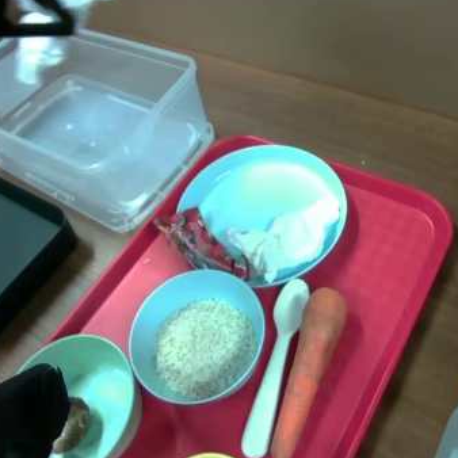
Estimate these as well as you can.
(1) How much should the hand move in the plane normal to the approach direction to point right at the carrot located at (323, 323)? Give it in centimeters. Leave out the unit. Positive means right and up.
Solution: [4.4, -15.6]
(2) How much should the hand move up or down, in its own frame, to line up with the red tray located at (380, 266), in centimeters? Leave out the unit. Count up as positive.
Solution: -14.3
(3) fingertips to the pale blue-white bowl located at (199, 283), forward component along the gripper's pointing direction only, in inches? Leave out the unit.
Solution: 10.9
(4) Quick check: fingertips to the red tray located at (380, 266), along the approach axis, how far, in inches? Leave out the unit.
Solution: 12.0
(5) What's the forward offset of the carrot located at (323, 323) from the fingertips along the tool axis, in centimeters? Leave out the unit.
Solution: 23.2
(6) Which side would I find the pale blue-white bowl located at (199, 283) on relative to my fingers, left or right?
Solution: left
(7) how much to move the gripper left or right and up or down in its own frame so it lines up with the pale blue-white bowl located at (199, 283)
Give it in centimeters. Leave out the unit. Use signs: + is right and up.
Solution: [-6.6, -14.7]
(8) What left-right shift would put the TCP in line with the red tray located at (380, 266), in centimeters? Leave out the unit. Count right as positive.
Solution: 10.6
